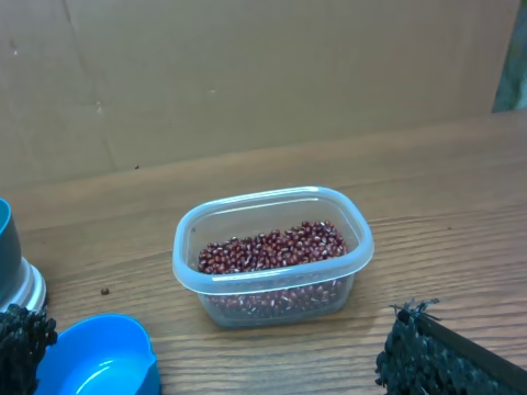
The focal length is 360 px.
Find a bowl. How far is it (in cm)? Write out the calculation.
Location: (246, 296)
Edge pixels: (174, 271), (373, 243)
Apparent span = sqrt((373 - 174)^2 + (271 - 243)^2) = 201 px
Real span: about 15.1 cm
Distance from the camera = focal length * real span / apparent span = 360 * 15.1 / 201 = 27.0 cm
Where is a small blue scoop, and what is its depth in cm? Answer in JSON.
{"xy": [99, 361], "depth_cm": 28.6}
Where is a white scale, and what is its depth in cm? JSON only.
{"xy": [29, 292], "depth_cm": 34.4}
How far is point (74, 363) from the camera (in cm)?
27.7
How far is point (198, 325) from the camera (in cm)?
31.4
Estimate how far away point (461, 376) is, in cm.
6.9
